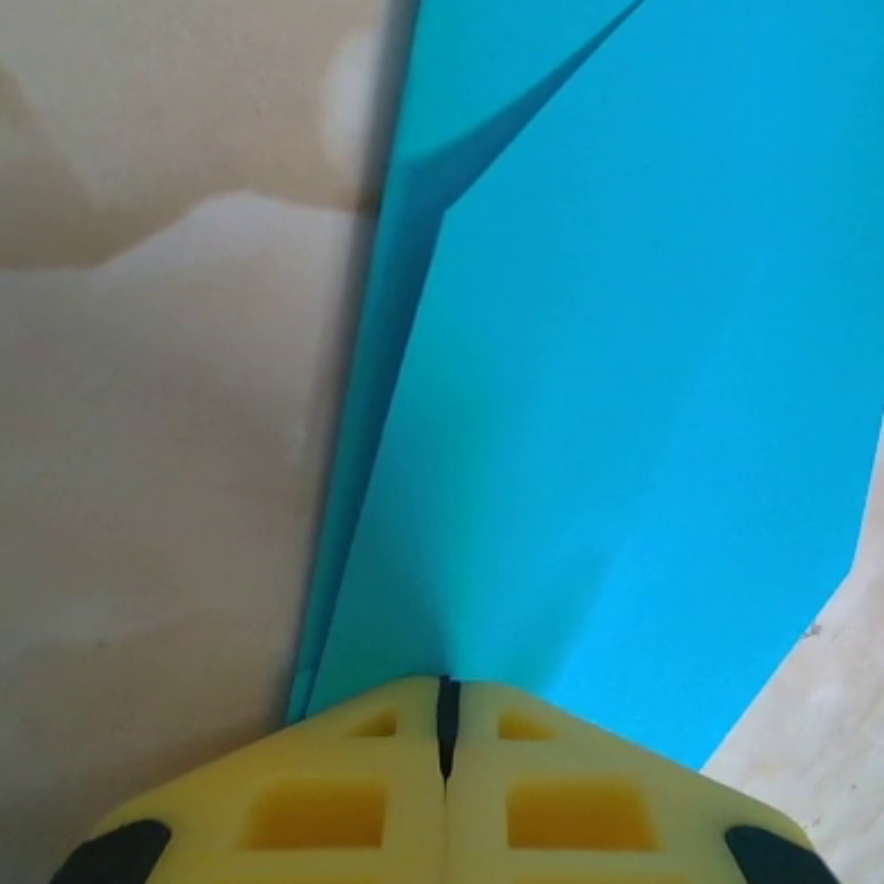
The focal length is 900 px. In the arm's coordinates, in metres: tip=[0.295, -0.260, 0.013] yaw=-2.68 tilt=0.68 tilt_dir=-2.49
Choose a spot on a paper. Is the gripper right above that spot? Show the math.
Paper: pixel (613, 520)
Where the gripper would land: (433, 719)
Gap right in the picture ≈ 0.023 m
Gap up in the picture ≈ 0.017 m
Picture right, in the arm's axes = (cos(yaw), sin(yaw)) = (cos(-2.68), sin(-2.68)) = (-0.895, -0.445)
Picture up, in the arm's axes = (-sin(yaw), cos(yaw)) = (0.445, -0.895)
Move = gap right · picture right + gap up · picture up = 0.023 · (-0.895, -0.445) + 0.017 · (0.445, -0.895) = (-0.013, -0.025) m
Goal = tip + move = (0.295, -0.260) + (-0.013, -0.025) = (0.282, -0.285) m
Distance to move = √((-0.013)² + (-0.025)²) = 0.028 m
Lined up (within 0.02 m)? 0.028 ≥ 0.02, so no
